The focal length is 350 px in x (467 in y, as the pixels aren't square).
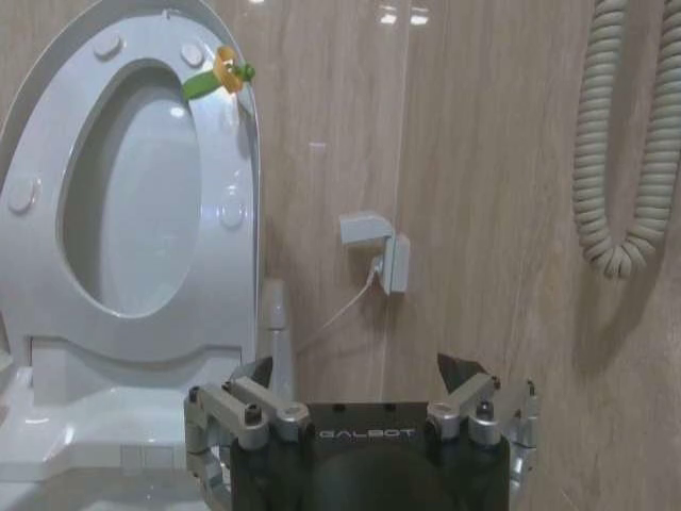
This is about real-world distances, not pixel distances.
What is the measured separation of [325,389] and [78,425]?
0.623 m

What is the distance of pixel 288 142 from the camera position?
3.133ft

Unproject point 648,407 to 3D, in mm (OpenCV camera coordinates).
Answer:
(206, 74, 231)

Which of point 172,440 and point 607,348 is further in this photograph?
point 172,440

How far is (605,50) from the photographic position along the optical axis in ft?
0.690

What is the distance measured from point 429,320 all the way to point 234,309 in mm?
357

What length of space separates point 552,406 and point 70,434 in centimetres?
66.2

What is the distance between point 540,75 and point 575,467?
0.944 feet

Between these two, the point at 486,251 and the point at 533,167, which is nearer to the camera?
the point at 533,167

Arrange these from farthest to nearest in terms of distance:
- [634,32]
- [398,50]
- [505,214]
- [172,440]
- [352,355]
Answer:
1. [352,355]
2. [398,50]
3. [172,440]
4. [505,214]
5. [634,32]

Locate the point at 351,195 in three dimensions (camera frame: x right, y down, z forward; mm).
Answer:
(18, -143, 986)

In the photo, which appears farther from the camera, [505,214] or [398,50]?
[398,50]

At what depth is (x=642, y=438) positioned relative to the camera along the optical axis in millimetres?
234

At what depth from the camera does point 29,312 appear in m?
0.507

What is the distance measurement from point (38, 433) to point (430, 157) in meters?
0.761

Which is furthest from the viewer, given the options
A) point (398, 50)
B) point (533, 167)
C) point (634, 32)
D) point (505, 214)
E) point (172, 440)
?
point (398, 50)

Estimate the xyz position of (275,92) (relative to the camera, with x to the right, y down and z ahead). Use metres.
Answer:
(-0.192, -0.347, 0.932)

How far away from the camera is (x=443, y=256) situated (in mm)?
598

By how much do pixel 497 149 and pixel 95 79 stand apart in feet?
2.077

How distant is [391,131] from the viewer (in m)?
0.962

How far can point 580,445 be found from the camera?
285mm

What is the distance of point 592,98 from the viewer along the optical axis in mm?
215

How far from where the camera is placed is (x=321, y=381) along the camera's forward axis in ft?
3.378
